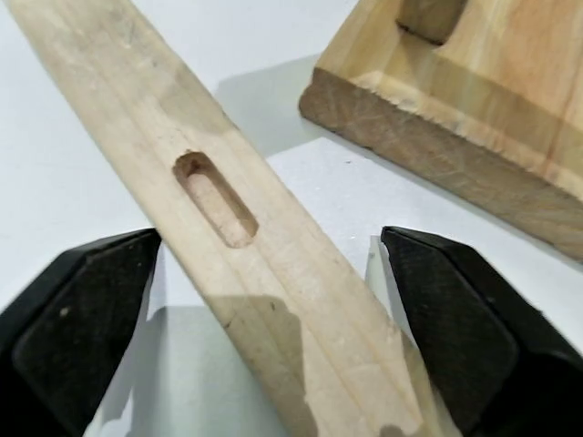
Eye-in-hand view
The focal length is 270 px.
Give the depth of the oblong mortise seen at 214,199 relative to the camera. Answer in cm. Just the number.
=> 9.2
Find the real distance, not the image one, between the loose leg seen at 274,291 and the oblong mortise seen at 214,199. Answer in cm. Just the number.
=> 3.7
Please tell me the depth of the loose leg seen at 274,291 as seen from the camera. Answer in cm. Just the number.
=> 8.0
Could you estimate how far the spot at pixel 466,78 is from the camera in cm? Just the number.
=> 9.3
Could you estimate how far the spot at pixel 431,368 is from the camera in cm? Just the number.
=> 7.7
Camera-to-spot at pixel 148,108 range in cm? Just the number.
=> 9.4
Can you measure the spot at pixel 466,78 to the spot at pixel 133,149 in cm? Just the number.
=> 11.4
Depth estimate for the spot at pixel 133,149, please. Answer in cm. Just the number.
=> 9.1
